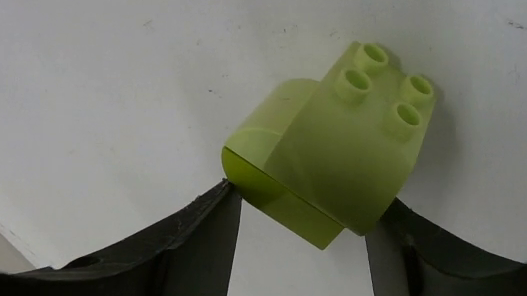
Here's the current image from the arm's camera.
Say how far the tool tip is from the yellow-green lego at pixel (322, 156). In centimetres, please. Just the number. 5.3
